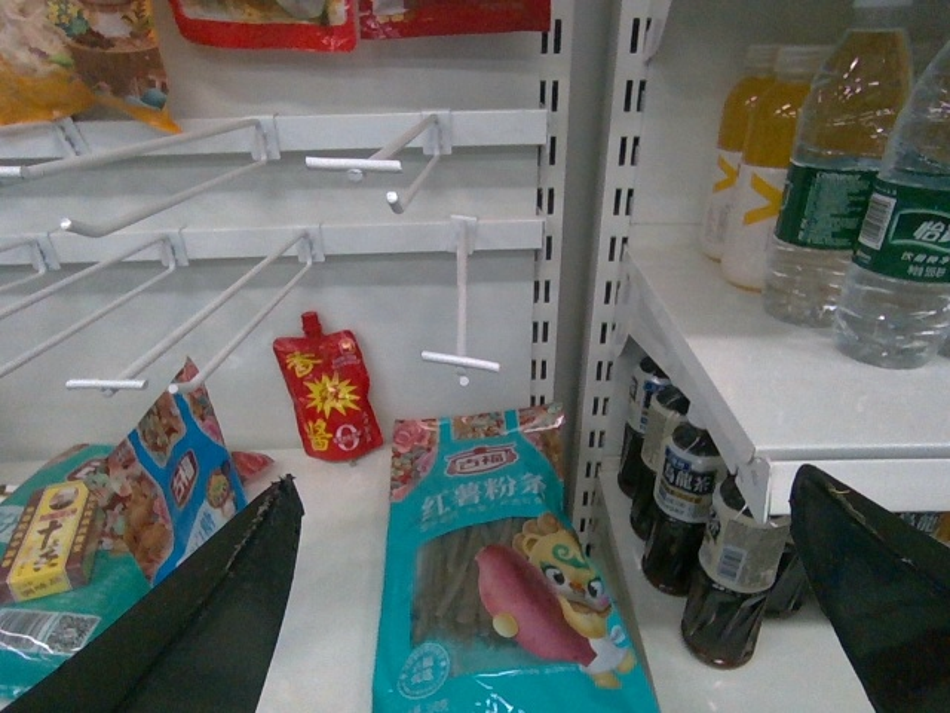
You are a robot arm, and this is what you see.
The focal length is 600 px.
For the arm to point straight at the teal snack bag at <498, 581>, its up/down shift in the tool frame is 318 mm down.
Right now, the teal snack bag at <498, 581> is 405 mm from the gripper tips.
